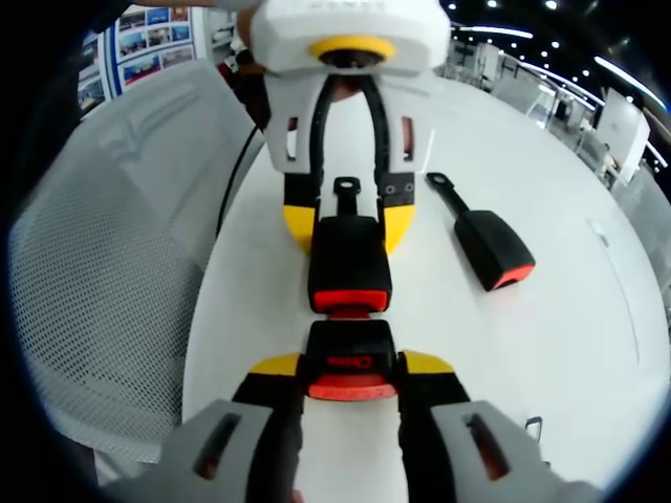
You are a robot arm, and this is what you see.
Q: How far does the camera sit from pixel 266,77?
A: The estimated depth of pixel 266,77 from the camera is 3.3 in.
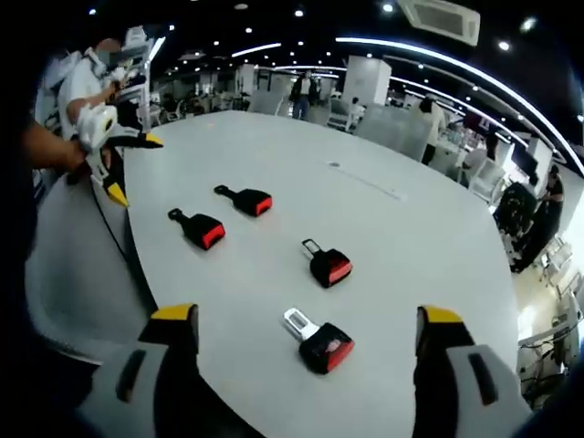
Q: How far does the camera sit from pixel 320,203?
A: The estimated depth of pixel 320,203 from the camera is 16.7 in.
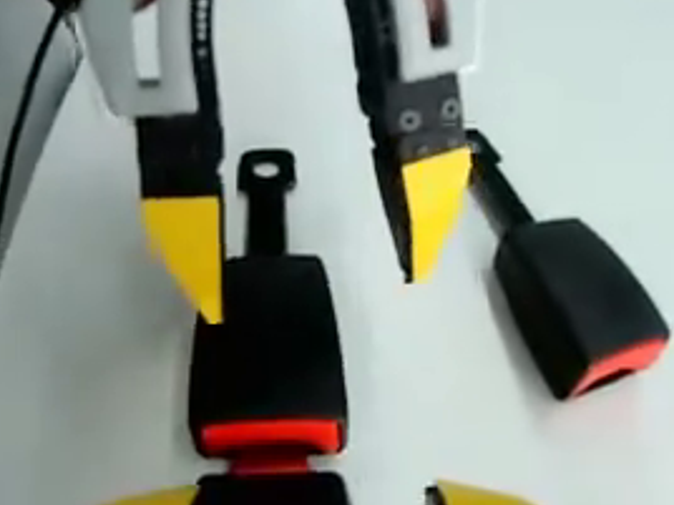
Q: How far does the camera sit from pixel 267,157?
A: The estimated depth of pixel 267,157 from the camera is 10.1 in.
